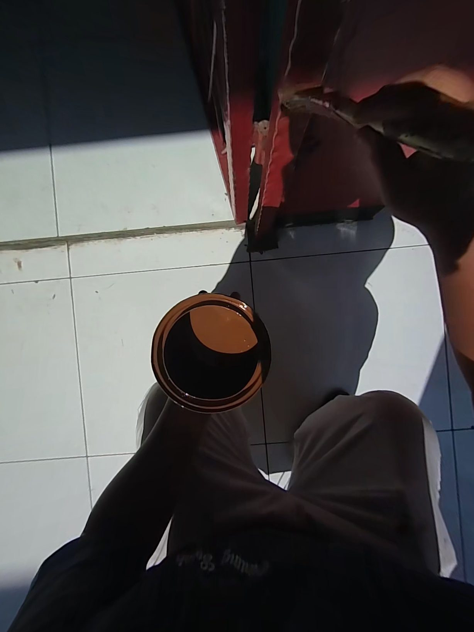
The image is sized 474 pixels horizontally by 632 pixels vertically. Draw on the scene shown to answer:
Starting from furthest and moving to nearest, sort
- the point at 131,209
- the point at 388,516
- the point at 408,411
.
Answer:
the point at 131,209, the point at 408,411, the point at 388,516

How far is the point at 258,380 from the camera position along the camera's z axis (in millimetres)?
220

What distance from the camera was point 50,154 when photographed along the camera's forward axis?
29.86 inches

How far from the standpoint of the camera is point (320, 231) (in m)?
0.791

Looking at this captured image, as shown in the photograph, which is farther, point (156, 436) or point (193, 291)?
point (193, 291)

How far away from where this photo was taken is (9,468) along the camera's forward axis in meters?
0.996

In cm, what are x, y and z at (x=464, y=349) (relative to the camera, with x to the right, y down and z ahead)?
(24.9, 3.7, 26.5)

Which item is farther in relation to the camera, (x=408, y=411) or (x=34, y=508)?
(x=34, y=508)

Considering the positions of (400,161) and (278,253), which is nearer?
(400,161)

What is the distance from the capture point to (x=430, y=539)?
321mm

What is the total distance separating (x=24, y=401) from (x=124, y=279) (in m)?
0.750

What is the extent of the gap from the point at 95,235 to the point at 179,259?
11.42 inches

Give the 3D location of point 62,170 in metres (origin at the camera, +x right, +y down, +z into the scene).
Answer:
(-0.549, -0.458, 0.764)

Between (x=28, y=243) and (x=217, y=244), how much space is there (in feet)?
2.021

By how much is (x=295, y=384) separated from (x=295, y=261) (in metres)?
0.411

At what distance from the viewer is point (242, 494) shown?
0.381 metres

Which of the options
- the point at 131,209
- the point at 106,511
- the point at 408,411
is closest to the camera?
the point at 106,511

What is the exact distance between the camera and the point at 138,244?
2.631 ft

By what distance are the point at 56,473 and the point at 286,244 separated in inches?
56.33

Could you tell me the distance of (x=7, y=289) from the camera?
31.77 inches

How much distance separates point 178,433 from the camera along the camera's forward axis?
0.379 meters

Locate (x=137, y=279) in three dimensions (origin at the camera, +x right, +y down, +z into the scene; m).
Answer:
(-0.332, -0.121, 0.813)

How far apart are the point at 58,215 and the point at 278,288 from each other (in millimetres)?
739
